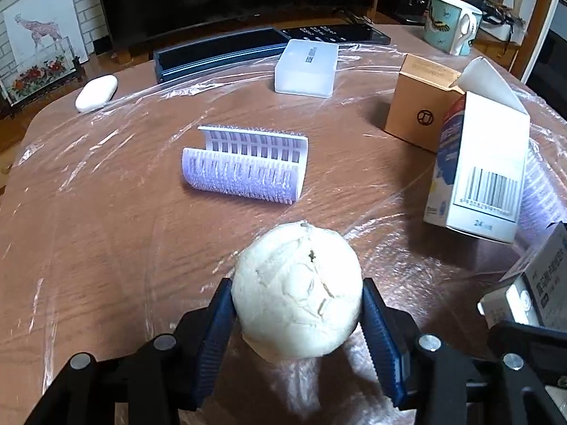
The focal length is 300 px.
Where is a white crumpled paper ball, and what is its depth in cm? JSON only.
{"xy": [297, 290], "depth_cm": 10.1}
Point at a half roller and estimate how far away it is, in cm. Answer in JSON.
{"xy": [245, 165], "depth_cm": 15.8}
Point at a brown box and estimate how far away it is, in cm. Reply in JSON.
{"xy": [424, 109], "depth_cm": 19.4}
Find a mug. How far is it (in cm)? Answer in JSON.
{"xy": [450, 23], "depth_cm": 31.4}
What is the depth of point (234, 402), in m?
0.117
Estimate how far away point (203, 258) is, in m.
0.161
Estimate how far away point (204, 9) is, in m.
0.924
